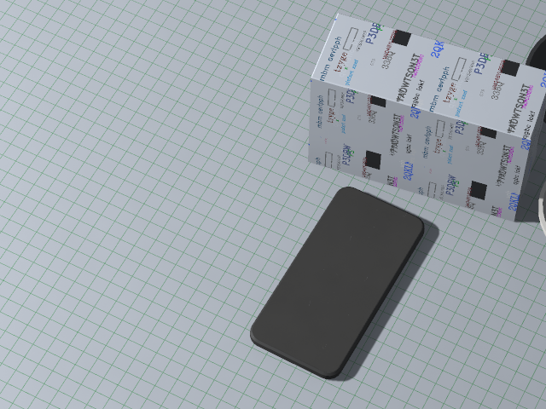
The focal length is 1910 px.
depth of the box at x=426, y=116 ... 1.3 m
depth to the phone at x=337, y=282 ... 1.4 m
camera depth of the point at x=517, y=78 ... 1.3 m
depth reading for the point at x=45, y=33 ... 1.5 m
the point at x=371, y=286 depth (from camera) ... 1.4 m
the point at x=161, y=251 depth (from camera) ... 1.4 m
